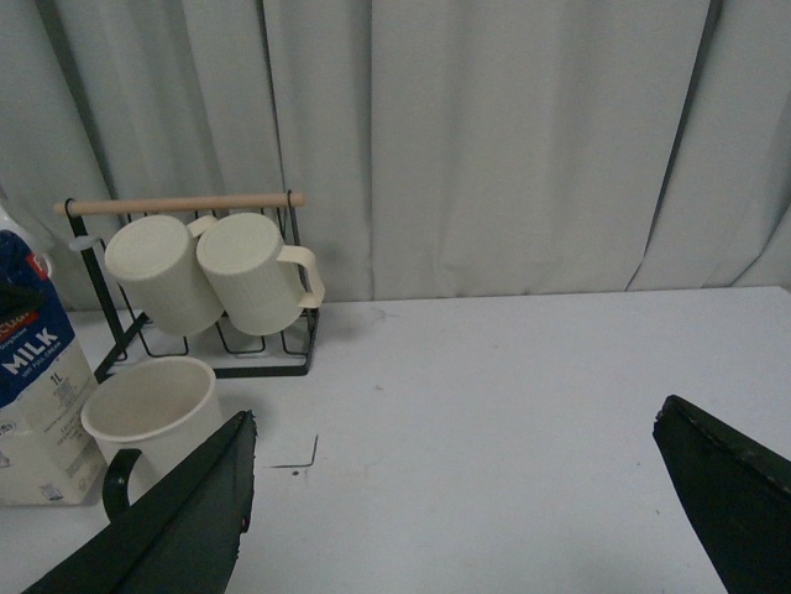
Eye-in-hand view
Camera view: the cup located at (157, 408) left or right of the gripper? Left.
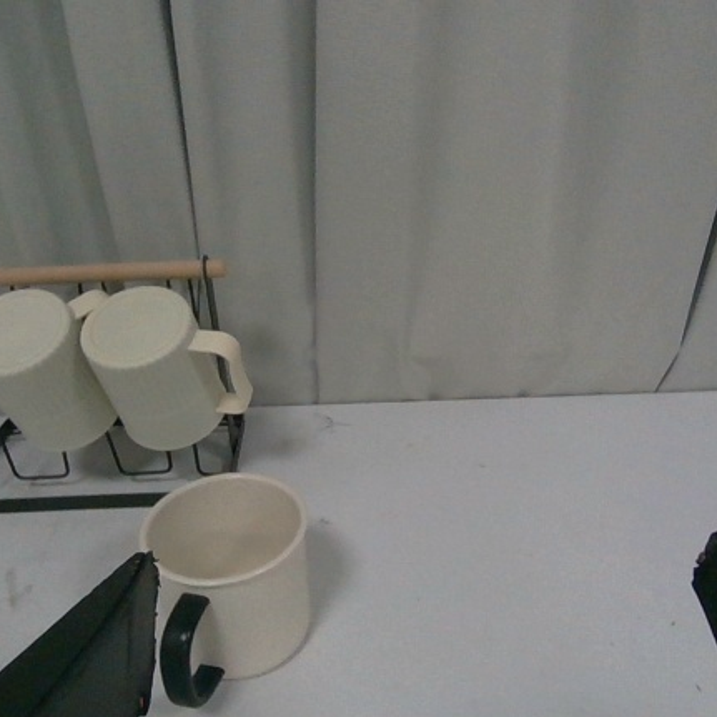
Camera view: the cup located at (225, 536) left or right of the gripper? Left.
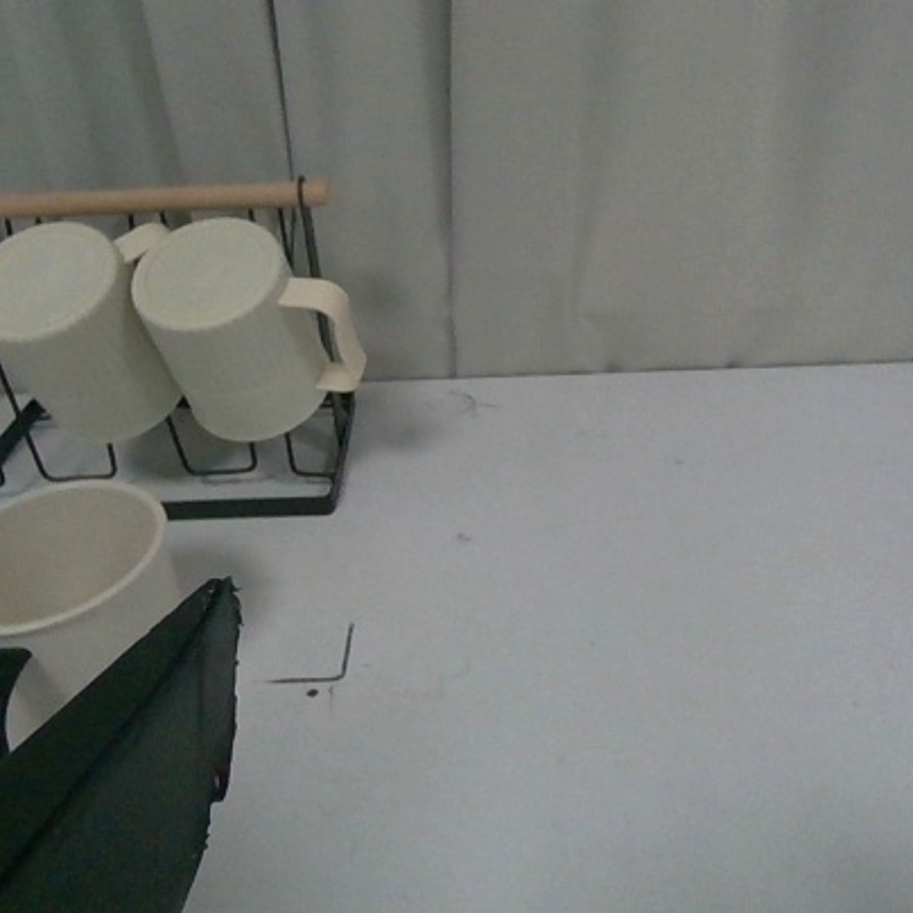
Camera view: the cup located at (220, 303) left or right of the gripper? Left.
